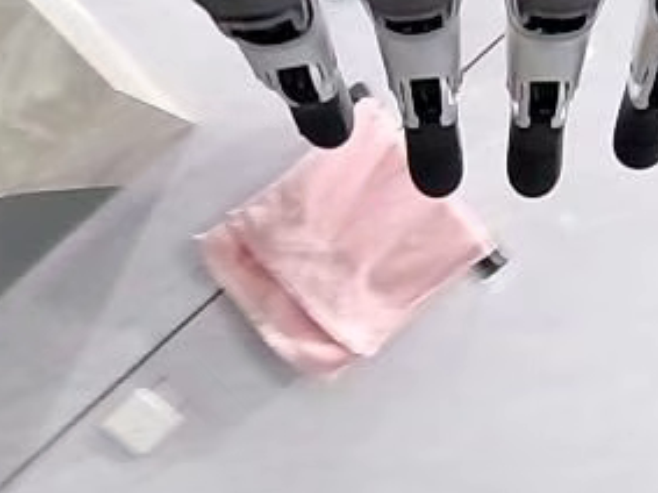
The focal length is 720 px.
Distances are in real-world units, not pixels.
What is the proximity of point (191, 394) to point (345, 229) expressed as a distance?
26.3 centimetres

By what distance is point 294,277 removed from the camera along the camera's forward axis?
0.835 meters

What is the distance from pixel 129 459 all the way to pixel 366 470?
27.0 cm

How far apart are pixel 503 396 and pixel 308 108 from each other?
0.770 m

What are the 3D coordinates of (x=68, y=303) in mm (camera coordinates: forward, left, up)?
(879, 273, -65)

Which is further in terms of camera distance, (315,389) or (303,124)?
(315,389)

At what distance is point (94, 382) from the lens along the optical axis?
0.894 metres

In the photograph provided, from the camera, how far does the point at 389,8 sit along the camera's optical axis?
12.0 cm

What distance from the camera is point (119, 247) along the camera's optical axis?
2.844 feet

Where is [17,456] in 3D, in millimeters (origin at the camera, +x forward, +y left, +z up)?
(911, 338, -239)

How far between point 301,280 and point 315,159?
0.134 metres

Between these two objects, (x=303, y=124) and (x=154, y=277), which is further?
(x=154, y=277)

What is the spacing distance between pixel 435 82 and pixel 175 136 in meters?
0.704

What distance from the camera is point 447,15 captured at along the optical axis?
5.34 inches

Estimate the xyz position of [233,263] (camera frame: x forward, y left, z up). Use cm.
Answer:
(85.4, 10.0, -2.1)

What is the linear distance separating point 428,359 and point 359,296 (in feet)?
0.401

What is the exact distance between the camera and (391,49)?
0.495 ft

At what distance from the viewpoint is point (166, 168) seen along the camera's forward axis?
85.0cm

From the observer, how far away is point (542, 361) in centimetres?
86.2

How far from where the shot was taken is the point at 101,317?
88.0 centimetres
